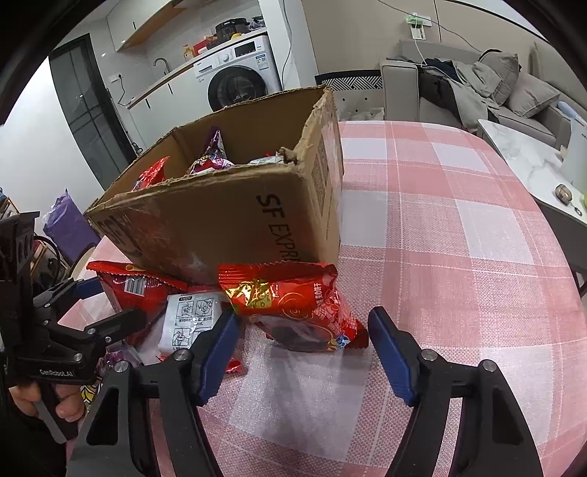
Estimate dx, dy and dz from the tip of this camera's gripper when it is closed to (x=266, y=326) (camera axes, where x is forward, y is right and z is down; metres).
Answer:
(-0.016, -0.021, 0.002)

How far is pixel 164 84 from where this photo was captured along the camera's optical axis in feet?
4.73

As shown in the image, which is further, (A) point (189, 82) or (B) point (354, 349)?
(A) point (189, 82)

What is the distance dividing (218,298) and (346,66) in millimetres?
2619

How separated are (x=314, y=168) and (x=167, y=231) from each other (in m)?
0.09

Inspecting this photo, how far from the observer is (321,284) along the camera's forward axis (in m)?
0.10

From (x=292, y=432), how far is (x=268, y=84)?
1.98 m

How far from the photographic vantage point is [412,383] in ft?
0.21

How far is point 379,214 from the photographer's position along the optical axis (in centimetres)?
20.1

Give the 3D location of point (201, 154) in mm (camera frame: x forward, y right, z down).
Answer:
(243, -128, -125)

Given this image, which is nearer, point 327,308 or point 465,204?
point 327,308

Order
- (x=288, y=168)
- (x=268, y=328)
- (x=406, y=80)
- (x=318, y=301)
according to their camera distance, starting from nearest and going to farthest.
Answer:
(x=288, y=168) → (x=318, y=301) → (x=268, y=328) → (x=406, y=80)

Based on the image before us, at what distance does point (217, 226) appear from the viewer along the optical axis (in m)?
0.10

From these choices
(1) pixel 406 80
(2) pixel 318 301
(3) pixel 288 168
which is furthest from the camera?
(1) pixel 406 80

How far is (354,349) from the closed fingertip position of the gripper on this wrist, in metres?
0.04

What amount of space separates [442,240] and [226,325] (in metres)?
0.18

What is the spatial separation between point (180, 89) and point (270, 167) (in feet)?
7.96

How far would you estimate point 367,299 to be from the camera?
15.0 centimetres

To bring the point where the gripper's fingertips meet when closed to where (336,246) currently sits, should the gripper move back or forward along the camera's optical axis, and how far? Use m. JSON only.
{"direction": "forward", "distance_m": 0.030}

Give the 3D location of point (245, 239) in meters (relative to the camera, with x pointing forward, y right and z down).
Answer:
(0.107, -0.028, -0.007)

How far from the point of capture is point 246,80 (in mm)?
1388

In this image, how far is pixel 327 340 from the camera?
0.377ft

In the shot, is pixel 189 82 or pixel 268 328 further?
pixel 189 82

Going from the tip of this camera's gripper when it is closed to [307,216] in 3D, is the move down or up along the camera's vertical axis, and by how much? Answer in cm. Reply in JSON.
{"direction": "up", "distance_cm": 5.1}

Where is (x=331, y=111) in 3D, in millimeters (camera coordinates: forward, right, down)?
(149, 21, -111)

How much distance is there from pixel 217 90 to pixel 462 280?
2.14 meters

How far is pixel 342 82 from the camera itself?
184.2cm
